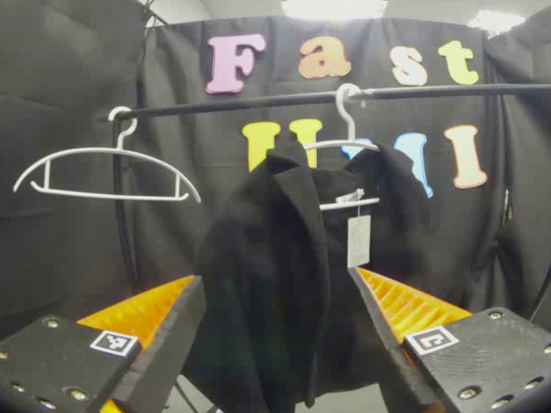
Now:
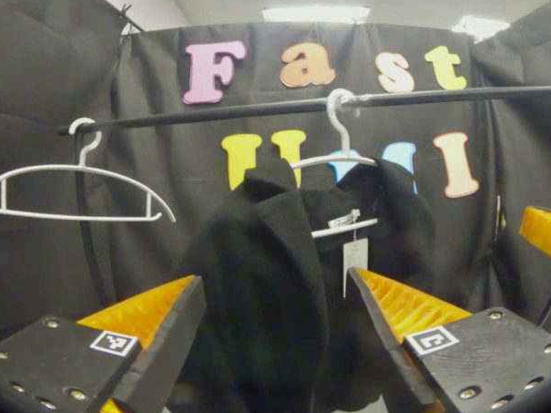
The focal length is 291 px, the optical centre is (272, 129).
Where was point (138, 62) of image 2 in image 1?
[163, 54]
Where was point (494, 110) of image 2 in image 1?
[505, 105]
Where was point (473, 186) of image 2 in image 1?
[481, 178]
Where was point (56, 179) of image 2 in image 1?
[84, 164]
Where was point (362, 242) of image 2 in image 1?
[364, 225]
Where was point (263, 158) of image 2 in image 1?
[281, 143]
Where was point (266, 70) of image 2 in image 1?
[285, 62]
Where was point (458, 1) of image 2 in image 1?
out of view
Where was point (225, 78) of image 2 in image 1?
[246, 69]
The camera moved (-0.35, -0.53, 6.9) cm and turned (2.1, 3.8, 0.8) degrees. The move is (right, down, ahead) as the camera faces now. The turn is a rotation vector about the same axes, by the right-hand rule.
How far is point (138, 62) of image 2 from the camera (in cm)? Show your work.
In image 1: (163, 54)
Lens distortion: too large to triangulate
Estimated depth ≈ 130.2 cm
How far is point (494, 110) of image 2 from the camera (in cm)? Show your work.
In image 1: (505, 105)
Lens distortion: too large to triangulate
Estimated depth ≈ 96.6 cm
